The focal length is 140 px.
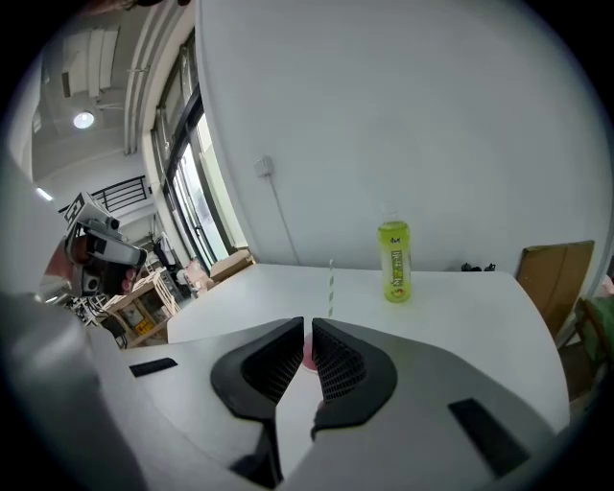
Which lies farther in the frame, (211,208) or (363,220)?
(211,208)

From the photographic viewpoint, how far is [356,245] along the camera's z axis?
0.586 m

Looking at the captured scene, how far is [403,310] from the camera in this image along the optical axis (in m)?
0.269

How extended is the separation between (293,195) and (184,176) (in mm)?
2302

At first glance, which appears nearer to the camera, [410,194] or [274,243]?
[410,194]

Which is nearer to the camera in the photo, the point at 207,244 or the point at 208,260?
the point at 207,244

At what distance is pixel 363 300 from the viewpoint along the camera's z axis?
0.343 metres

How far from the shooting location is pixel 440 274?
1.018 ft

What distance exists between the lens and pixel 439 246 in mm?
419

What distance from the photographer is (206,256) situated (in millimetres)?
2191

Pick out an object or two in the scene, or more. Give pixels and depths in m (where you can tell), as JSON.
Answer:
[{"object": "straw", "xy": [331, 287], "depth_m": 0.437}, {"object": "cup", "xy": [308, 353]}]

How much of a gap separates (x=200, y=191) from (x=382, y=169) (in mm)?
2057

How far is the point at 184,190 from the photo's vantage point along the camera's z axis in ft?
5.950

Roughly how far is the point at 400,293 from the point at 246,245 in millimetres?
1580

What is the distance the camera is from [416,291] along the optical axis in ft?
0.980

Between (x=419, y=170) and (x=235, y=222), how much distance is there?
1.617 meters

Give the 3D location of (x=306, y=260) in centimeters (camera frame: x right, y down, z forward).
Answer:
(-1.4, 8.0, 75.6)

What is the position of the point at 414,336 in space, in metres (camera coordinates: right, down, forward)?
(0.195, 0.168, 0.206)
